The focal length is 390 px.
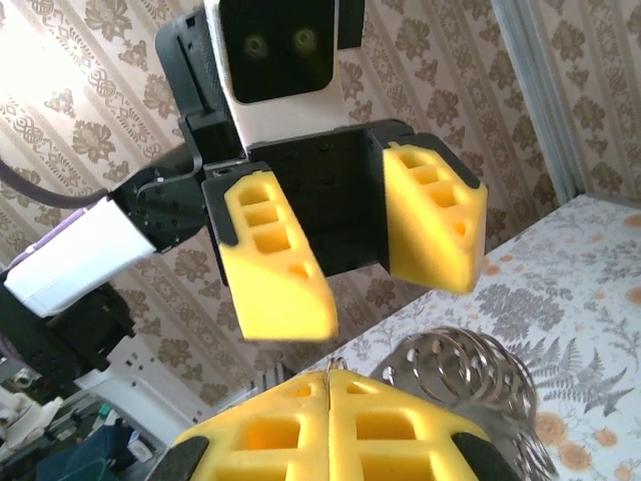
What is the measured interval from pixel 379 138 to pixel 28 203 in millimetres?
727

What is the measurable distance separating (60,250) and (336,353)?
564mm

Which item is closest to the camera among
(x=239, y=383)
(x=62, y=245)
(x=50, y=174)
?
(x=62, y=245)

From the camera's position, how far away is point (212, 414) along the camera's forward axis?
51.4cm

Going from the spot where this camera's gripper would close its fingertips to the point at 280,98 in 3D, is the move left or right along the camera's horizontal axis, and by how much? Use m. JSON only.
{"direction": "left", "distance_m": 0.019}

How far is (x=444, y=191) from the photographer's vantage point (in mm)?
137

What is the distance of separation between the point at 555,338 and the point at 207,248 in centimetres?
59.5

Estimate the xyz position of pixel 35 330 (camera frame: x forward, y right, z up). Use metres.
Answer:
(0.367, -0.274, -0.085)

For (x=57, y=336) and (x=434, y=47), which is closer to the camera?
(x=57, y=336)

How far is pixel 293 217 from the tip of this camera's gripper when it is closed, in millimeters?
55

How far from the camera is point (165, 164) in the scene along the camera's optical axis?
0.259 meters

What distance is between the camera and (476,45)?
0.720m

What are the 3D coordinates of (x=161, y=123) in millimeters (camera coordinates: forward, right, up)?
(663, -275, 198)

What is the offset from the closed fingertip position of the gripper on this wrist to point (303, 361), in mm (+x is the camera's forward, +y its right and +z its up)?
(765, -44, -230)

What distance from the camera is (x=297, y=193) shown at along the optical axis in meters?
0.172

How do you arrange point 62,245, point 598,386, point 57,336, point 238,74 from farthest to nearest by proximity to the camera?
point 598,386 > point 57,336 > point 62,245 > point 238,74

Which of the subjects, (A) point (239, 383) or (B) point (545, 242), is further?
(A) point (239, 383)

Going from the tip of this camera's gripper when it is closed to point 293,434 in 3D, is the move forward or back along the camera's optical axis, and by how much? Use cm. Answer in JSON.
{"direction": "back", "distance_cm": 2.2}

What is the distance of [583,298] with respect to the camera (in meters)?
0.579

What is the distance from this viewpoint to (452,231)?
12.3cm

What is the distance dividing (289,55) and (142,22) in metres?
0.603

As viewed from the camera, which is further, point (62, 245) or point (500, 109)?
point (500, 109)

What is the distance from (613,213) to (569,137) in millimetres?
180

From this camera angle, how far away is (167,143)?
67.5 centimetres

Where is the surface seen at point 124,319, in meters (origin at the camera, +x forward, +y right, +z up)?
(0.436, -0.223, -0.089)

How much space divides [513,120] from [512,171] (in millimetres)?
104

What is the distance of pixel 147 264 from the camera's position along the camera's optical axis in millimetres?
732
